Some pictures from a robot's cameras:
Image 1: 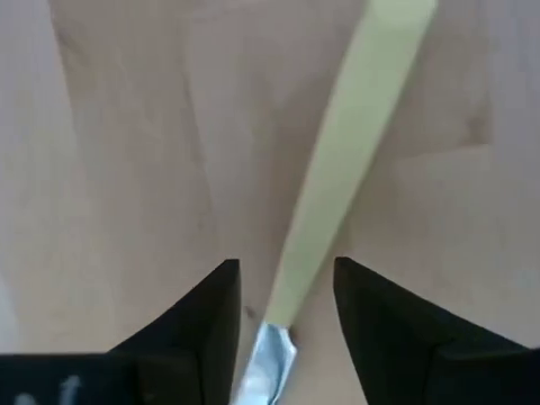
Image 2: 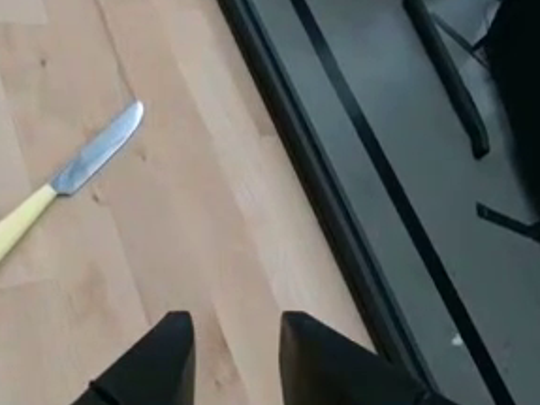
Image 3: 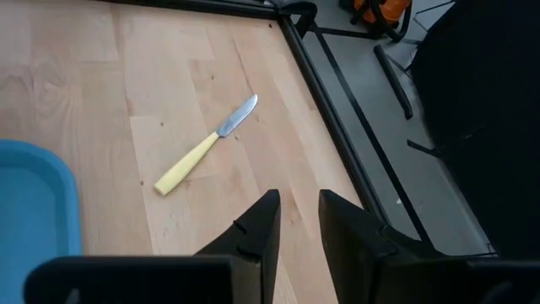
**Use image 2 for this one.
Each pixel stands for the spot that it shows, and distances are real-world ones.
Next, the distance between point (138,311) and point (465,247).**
173.1 centimetres.

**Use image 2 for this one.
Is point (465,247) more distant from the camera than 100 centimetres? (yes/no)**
Yes.

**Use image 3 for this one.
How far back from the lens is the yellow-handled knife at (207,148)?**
36.3 centimetres.

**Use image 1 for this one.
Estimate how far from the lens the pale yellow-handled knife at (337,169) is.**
10.7 centimetres.

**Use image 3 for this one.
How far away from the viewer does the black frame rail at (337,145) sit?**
45.8 centimetres.

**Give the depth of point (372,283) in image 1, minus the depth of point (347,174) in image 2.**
-174.7 centimetres.

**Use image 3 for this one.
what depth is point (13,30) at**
33.6 centimetres.

